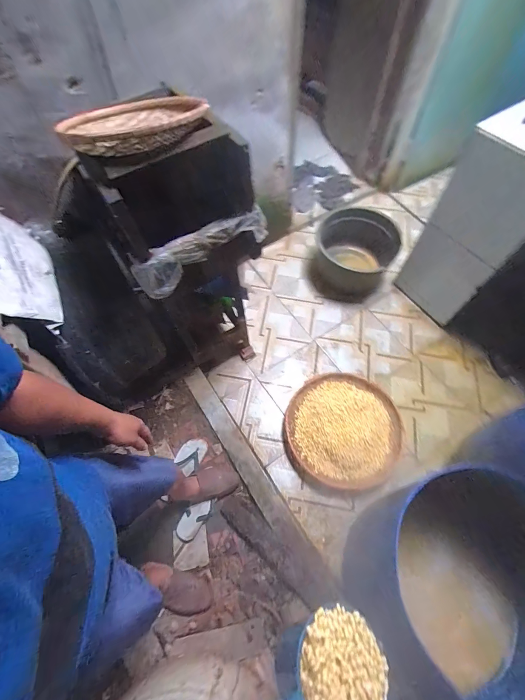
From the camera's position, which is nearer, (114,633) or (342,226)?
(114,633)

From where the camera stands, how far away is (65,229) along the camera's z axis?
1.10 metres

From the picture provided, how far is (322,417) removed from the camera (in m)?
1.44

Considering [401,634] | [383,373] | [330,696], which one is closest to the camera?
[330,696]

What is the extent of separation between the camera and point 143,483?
71.7 centimetres

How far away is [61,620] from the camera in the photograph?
0.903 feet

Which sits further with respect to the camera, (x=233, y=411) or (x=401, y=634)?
(x=233, y=411)

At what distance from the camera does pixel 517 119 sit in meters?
1.06

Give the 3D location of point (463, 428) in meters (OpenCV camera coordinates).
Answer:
(1.074, 0.419, 1.593)

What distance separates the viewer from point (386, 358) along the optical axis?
1654 millimetres

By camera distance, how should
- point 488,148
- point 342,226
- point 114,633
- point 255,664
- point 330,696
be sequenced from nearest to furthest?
point 330,696 < point 114,633 < point 255,664 < point 488,148 < point 342,226

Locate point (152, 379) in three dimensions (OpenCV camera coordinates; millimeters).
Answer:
(-544, 146, 1468)

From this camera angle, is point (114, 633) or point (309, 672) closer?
point (309, 672)

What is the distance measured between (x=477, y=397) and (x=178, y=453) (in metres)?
1.54

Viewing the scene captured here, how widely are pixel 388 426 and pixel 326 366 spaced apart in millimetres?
423

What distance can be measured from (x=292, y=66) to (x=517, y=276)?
1.28m

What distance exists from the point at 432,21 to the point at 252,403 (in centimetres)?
202.7

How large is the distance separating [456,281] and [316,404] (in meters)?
0.97

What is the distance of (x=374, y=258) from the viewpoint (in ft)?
6.15

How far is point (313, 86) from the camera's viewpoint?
2.02m

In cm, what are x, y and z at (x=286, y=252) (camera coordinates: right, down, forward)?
(16.0, -65.2, 199.0)

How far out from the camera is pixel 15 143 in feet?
2.96

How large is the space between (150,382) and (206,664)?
1042 millimetres
